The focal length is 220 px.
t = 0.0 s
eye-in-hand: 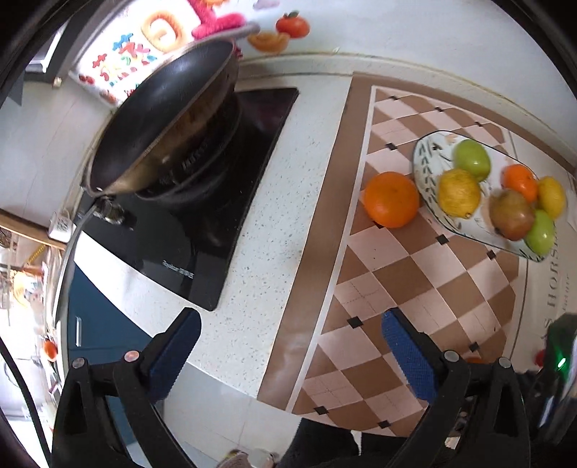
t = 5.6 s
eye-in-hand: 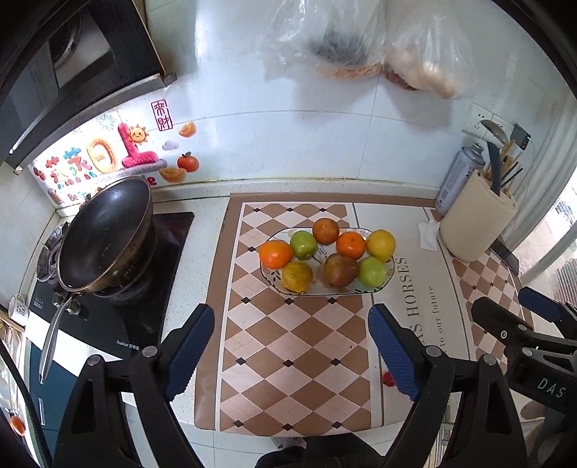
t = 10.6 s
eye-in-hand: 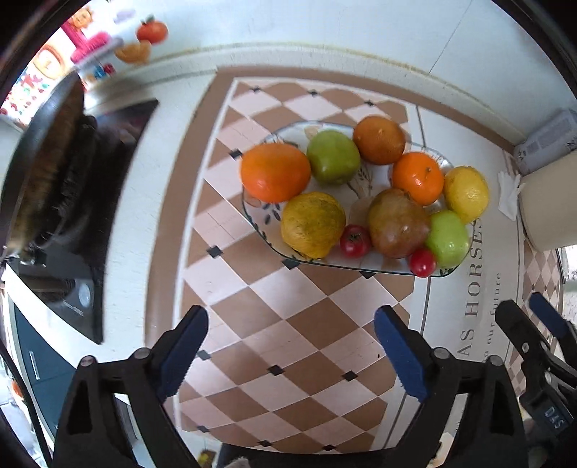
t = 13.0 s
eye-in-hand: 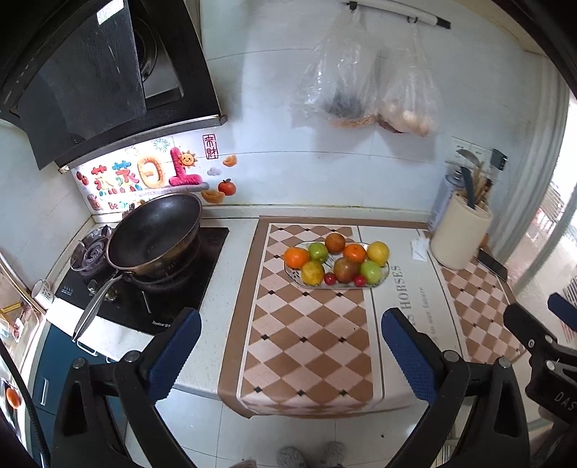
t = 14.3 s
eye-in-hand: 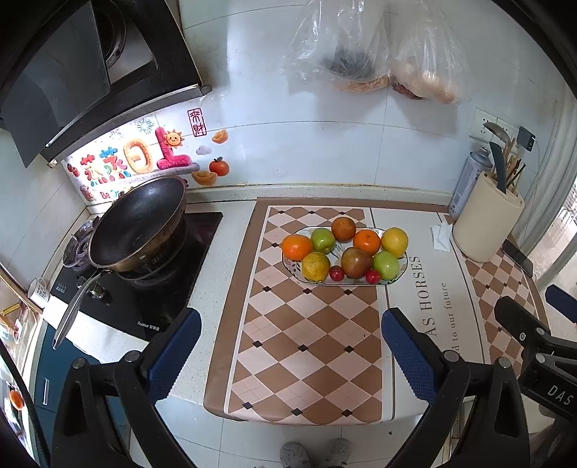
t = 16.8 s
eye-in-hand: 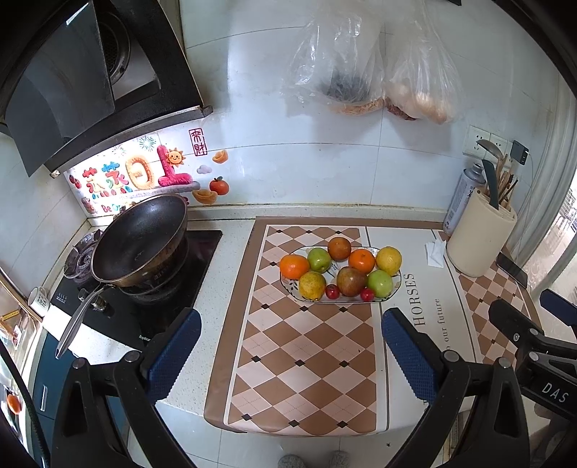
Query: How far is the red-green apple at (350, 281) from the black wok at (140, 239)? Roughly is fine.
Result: It's about 57 cm.
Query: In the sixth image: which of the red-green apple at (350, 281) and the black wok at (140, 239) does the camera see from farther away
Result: I think the black wok.
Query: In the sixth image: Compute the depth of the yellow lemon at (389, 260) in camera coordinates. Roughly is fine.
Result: The yellow lemon at (389, 260) sits about 44 cm away.
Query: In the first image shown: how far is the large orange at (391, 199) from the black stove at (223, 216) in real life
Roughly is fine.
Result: About 22 cm apart.
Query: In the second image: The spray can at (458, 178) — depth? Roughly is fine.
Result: Around 44 cm.
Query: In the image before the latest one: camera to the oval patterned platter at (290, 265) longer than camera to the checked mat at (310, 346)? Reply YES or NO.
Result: YES
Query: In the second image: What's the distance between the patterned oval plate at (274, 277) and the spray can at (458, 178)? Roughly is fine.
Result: They're about 53 cm apart.
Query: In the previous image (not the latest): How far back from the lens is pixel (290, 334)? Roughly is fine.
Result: About 38 cm.
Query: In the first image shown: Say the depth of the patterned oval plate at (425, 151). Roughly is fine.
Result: It's roughly 23 cm from the lens.
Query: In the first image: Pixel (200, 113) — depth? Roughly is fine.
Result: 18 cm from the camera.
